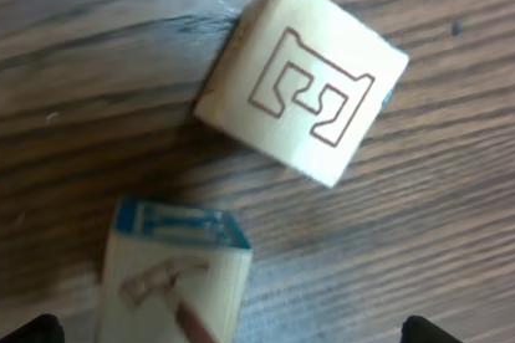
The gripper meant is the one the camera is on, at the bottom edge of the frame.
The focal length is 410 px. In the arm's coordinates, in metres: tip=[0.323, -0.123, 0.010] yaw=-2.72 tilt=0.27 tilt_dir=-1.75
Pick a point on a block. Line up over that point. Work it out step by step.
Block: at (307, 70)
Spot straight below the gripper: (221, 337)
Error right in the image ≈ 0.014 m
Error up in the image ≈ 0.060 m
Image right, in the arm's axes = (cos(yaw), sin(yaw)) = (cos(-2.72), sin(-2.72)) = (-0.912, -0.409)
Image up, in the arm's axes = (-sin(yaw), cos(yaw)) = (0.409, -0.912)
Move = error right · image right + error up · image up = 0.014 · (-0.912, -0.409) + 0.060 · (0.409, -0.912) = (0.012, -0.060) m
Target = tip + move = (0.323, -0.123) + (0.012, -0.060) = (0.335, -0.183) m
Length of the move = √(0.012² + (-0.060)²) = 0.061 m
Already lined up (within 0.02 m)? 0.061 ≥ 0.02, so no
